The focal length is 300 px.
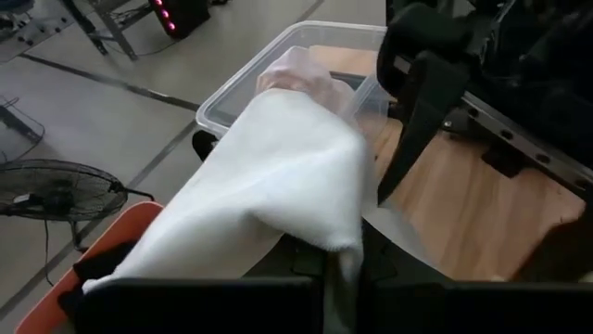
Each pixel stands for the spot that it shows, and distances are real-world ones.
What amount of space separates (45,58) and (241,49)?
108.85 inches

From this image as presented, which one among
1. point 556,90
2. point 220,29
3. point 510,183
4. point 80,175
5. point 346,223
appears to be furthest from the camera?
point 220,29

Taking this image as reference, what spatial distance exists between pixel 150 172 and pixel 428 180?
1824 mm

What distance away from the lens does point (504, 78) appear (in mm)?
147

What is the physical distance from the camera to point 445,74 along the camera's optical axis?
0.146m

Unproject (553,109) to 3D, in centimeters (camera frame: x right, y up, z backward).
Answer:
(12.0, 2.9, -14.0)

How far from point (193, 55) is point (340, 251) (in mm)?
3134

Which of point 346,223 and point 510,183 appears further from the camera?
point 510,183

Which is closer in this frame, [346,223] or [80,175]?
[346,223]

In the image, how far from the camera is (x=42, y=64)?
3536mm

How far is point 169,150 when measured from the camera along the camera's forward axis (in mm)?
1962

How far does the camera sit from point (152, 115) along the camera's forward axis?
230.1 centimetres

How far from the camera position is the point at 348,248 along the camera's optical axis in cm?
7.2

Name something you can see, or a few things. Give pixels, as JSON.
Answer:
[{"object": "clear bin", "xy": [278, 65]}]

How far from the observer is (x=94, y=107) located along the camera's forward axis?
8.502 ft

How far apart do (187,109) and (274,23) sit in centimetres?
129.6

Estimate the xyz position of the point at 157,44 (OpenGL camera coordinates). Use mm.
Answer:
(-1489, 1306, -3129)

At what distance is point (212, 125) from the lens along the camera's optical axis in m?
0.345
